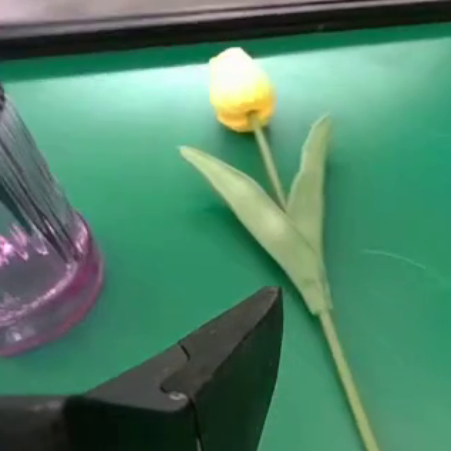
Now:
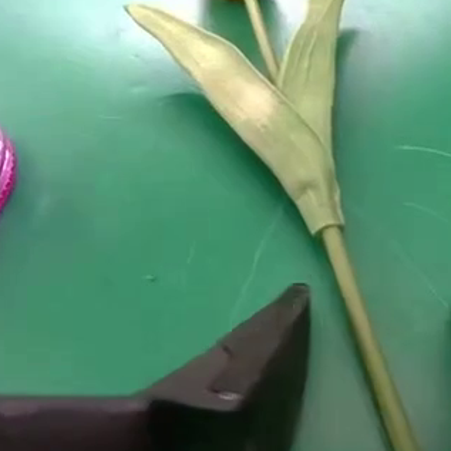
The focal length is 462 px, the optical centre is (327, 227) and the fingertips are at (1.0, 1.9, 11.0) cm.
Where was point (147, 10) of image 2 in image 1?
[193, 152]
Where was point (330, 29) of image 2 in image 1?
[318, 171]
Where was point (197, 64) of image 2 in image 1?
[229, 192]
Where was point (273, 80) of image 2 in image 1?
[282, 206]
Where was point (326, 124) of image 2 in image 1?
[318, 239]
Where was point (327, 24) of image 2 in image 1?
[316, 168]
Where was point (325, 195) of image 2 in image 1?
[319, 288]
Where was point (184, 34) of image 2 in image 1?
[220, 172]
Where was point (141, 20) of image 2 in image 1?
[190, 160]
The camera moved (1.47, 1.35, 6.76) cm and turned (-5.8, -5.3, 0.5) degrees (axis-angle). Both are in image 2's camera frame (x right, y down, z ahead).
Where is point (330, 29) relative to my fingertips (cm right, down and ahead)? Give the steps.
Same point in image 1: (318, 171)
Lens distortion: small
Corrected for the turn = (318, 171) rotated by (5.8, 5.3, -0.5) degrees = (360, 122)
Shift in y = 122 − 29 = 93 px
Pixels from centre = 122 − 227 = -105 px
Depth = (focal length × move down − pixels from centre × move ahead) / shift = (462 × 1.35 − (-105) × 6.76) / 93 = (623.7 − (-709.8)) / 93 = 1333.5 / 93 = 14.3 cm
Right of the camera = (x − centre x) × depth / focal length = (330 − 327) × 14.3 / 462 = 0.1 cm
Down from the camera = (y − centre y) × depth / focal length = (29 − 227) × 14.3 / 462 = -6.1 cm
From the fingertips = (right, down, depth) − fingertips = (0.1, -6.1, 14.3) − (1.0, 1.9, 11.0) = (-0.9, -8.0, 3.3) cm
If I closed now, would that point be between the fingertips? no
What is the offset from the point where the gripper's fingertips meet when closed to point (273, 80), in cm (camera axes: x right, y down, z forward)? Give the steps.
Same point in image 1: (282, 206)
Lens distortion: small
Corrected for the turn = (282, 206) rotated by (5.8, 5.3, -0.5) degrees = (324, 159)
Shift in y = 159 − 80 = 79 px
Pixels from centre = 159 − 227 = -68 px
Depth = (focal length × move down − pixels from centre × move ahead) / shift = (462 × 1.35 − (-68) × 6.76) / 79 = (623.7 − (-459.68)) / 79 = 1083.38 / 79 = 13.7 cm
Right of the camera = (x − centre x) × depth / focal length = (273 − 327) × 13.7 / 462 = -1.6 cm
Down from the camera = (y − centre y) × depth / focal length = (80 − 227) × 13.7 / 462 = -4.4 cm
From the fingertips = (right, down, depth) − fingertips = (-1.6, -4.4, 13.7) − (1.0, 1.9, 11.0) = (-2.6, -6.3, 2.7) cm
If I closed now, would that point be between the fingertips? no
